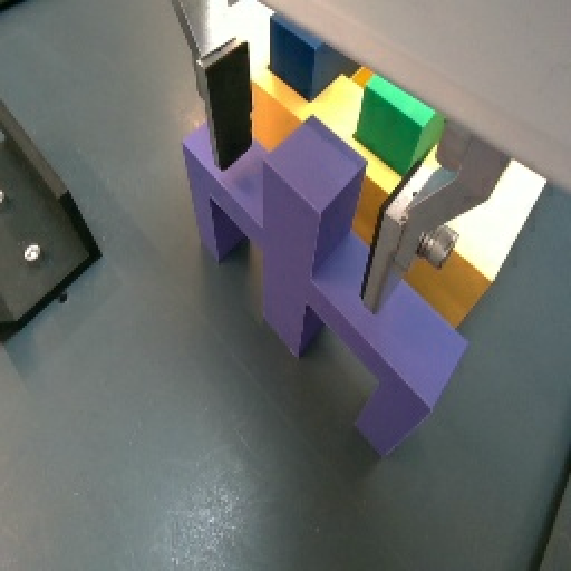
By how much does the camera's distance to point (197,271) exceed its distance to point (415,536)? ~5.8 cm.
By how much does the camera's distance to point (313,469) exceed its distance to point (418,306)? ~3.7 cm.
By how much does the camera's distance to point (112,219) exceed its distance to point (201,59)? ~10.2 cm.
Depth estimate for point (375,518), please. ~17.8 cm.
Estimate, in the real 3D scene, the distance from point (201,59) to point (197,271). ~11.1 cm.
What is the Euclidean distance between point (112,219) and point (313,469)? ~18.7 cm.
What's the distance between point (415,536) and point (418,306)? ~9.3 cm.
